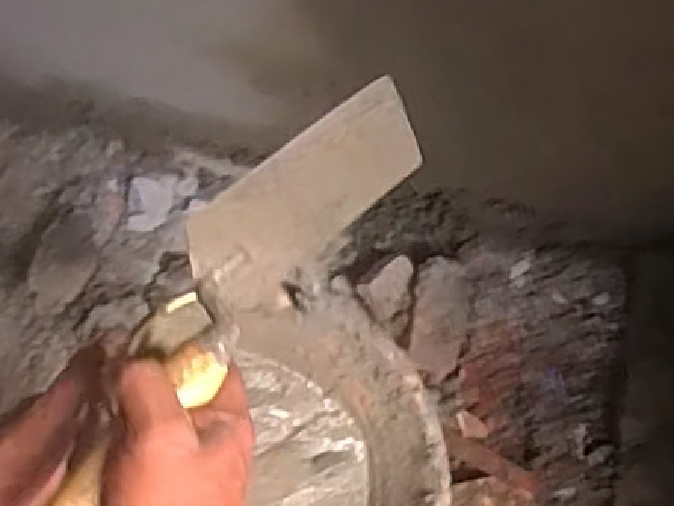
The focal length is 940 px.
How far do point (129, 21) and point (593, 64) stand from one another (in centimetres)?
55.0

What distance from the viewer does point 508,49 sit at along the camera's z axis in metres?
1.072

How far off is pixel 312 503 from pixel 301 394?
0.084 m

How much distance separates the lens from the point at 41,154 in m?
1.318

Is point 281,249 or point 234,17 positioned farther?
point 234,17

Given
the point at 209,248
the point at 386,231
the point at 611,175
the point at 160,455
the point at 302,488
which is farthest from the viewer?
the point at 386,231

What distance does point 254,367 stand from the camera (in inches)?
29.10

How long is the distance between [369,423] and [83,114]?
74.3cm

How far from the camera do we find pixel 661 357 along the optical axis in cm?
122.1

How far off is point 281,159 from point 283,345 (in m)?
0.285

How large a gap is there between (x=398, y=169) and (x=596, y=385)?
832 mm

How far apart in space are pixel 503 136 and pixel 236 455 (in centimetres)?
83.6

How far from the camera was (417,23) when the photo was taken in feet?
3.415

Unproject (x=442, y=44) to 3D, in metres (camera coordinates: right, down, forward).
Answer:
(0.121, -0.240, 1.070)

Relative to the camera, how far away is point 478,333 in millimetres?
1260

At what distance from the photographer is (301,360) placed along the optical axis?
73.7 centimetres

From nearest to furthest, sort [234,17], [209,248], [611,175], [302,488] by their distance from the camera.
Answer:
[209,248]
[302,488]
[234,17]
[611,175]

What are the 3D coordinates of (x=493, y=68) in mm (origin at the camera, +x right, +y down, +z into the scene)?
(184, -217, 1097)

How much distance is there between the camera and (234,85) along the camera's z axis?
116.8 centimetres

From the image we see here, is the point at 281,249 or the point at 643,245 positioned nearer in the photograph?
the point at 281,249

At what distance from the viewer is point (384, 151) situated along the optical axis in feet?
1.633

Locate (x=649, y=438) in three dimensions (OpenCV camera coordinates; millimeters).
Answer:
(397, 236, 1198)

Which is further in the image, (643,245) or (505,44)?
(643,245)
